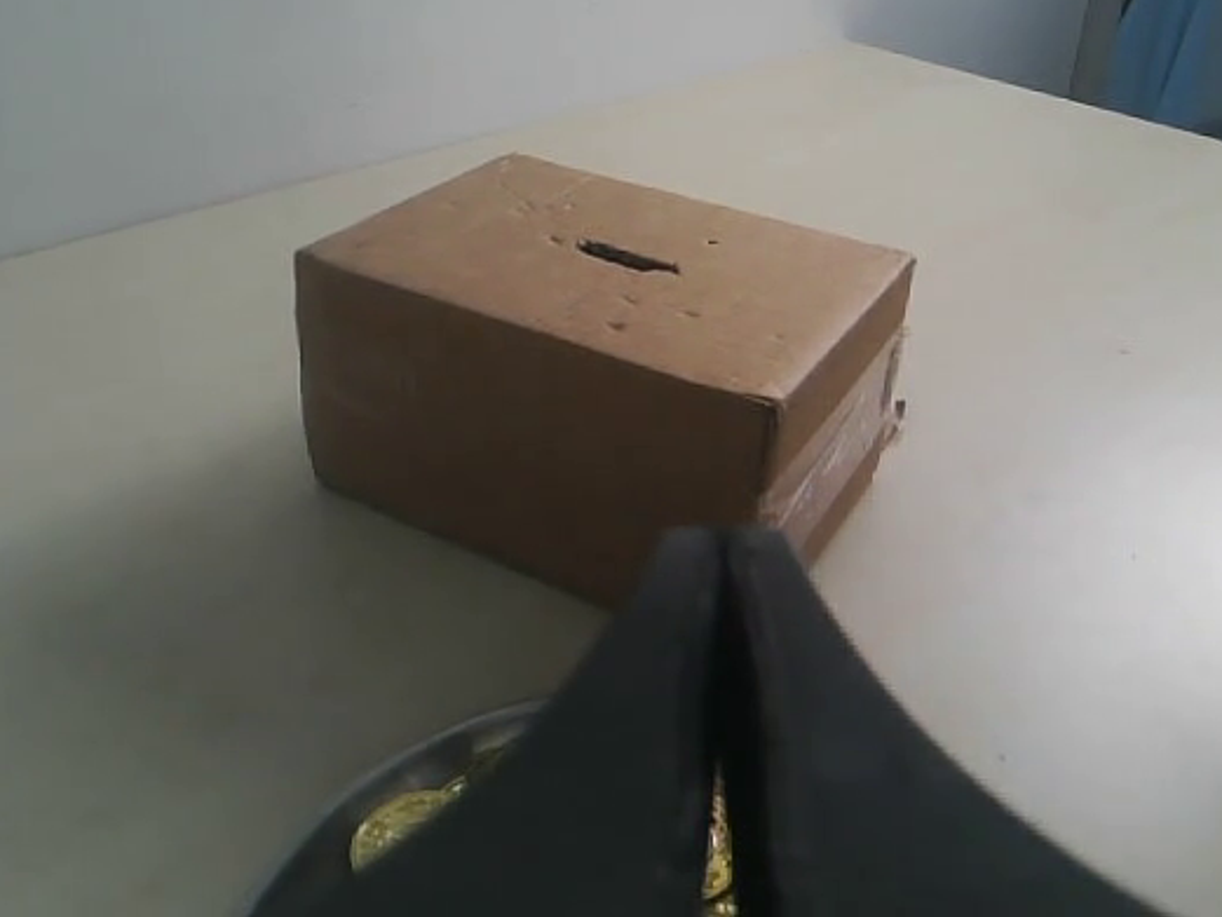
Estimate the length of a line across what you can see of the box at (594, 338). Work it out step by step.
True size ≈ 16.4 cm
Opposite edges: (534, 576), (634, 185)
Apparent size = √((634 - 534)² + (576 - 185)²) = 404 px
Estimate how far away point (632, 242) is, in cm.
43.9
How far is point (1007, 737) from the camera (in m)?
0.373
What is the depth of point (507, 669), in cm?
38.4
